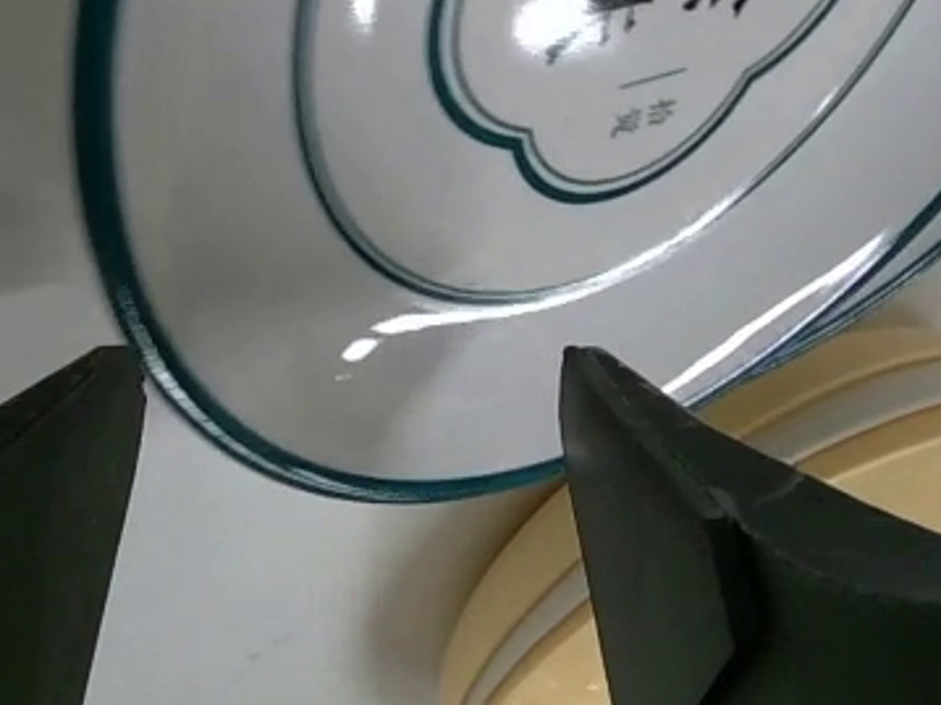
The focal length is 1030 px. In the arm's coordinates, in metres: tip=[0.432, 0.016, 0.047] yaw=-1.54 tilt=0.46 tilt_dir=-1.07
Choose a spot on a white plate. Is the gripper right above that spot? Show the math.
White plate: at (381, 176)
Going straight down, the gripper lands at: (293, 277)
Offset right in the image ≈ 0.015 m
Offset up in the image ≈ 0.016 m
Image right, in the arm's axes = (cos(yaw), sin(yaw)) = (cos(-1.54), sin(-1.54)) = (0.031, -1.000)
Image up, in the arm's axes = (-sin(yaw), cos(yaw)) = (1.000, 0.031)
Move = offset right × image right + offset up × image up = 0.015 × (0.031, -1.000) + 0.016 × (1.000, 0.031) = (0.016, -0.015) m
Goal = tip + move = (0.432, 0.016) + (0.016, -0.015) = (0.448, 0.001) m
Length of the move = √(0.016² + (-0.015)²) = 0.022 m
Lined up (within 0.02 m)? 0.022 ≥ 0.02, so no
